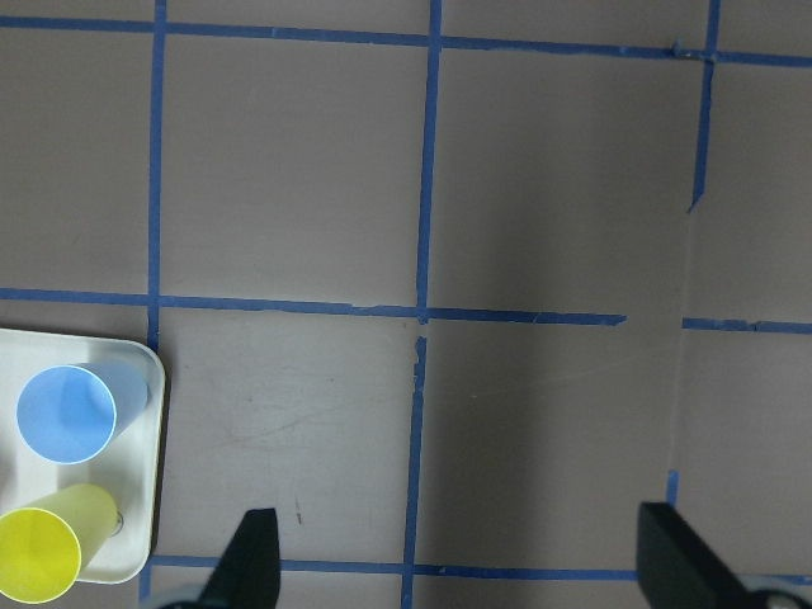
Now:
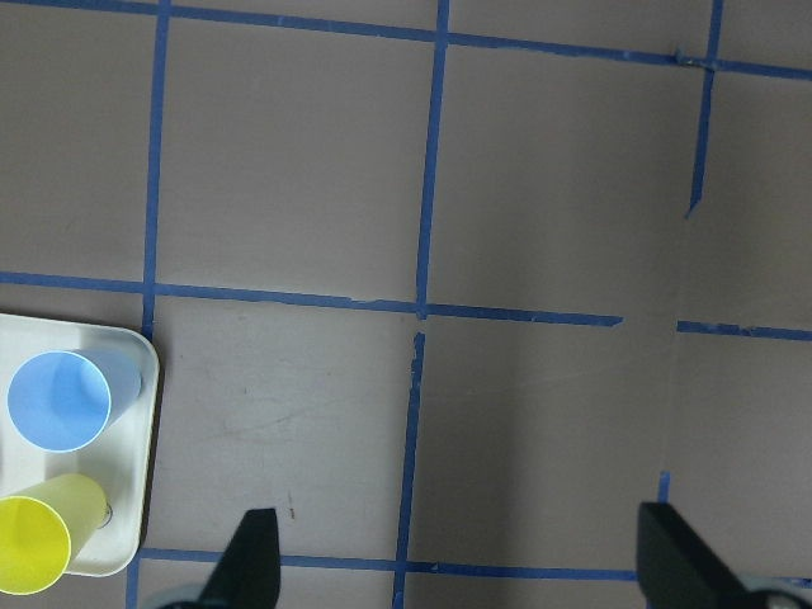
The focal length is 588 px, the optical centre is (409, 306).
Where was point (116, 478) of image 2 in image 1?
[126, 488]
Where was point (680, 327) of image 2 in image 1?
[686, 324]
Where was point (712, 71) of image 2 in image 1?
[711, 63]
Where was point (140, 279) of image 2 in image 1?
[144, 292]
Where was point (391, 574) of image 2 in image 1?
[399, 577]
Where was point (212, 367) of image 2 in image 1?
[217, 376]
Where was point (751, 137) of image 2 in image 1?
[754, 129]
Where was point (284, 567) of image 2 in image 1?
[290, 570]
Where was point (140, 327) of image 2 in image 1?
[145, 339]
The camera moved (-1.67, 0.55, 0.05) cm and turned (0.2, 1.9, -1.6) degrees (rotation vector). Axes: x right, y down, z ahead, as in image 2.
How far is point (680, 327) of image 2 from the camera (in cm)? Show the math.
In image 1: (686, 324)
Lens distortion: small
Corrected for the turn = (686, 324) rotated by (-0.2, -1.9, 1.6) degrees = (662, 333)
Shift in x = 662 - 680 = -18 px
Pixels from centre = 662 - 409 = 253 px
Depth = (focal length × move right - pixels from centre × move ahead) / shift = (588 × (-1.67) - 253 × 0.05) / (-18) = (-981.96 - 12.65) / (-18) = -994.61 / (-18) = 55.3 cm
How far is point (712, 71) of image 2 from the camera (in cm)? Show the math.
In image 1: (711, 63)
Lens distortion: small
Corrected for the turn = (711, 63) rotated by (-0.2, -1.9, 1.6) degrees = (693, 77)
Shift in x = 693 - 712 = -19 px
Pixels from centre = 693 - 409 = 284 px
Depth = (focal length × move right - pixels from centre × move ahead) / shift = (588 × (-1.67) - 284 × 0.05) / (-19) = (-981.96 - 14.2) / (-19) = -996.16 / (-19) = 52.4 cm
